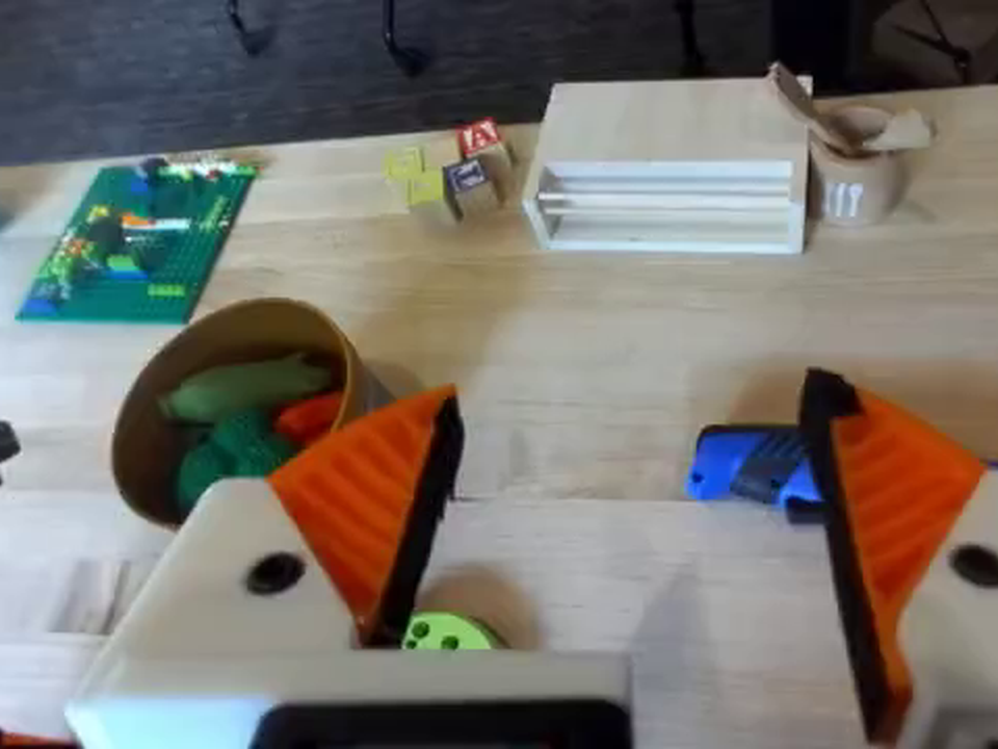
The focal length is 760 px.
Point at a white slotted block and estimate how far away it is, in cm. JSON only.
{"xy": [664, 171], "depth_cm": 50.9}
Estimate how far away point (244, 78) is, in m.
1.83
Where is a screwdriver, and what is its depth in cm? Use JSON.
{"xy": [766, 469], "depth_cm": 41.2}
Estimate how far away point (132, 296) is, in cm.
59.1
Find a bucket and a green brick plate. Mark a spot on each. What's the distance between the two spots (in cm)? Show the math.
Bucket: pixel (233, 406), depth ~ 44.2 cm
Green brick plate: pixel (136, 238), depth ~ 60.5 cm
Difference across the image ~ 20.1 cm
Depth difference = 60.5 - 44.2 = 16.3 cm
Distance = sqrt(difference across the image**2 + depth difference**2) = sqrt(20.1**2 + 16.3**2) = 25.9 cm
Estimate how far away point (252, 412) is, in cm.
41.5
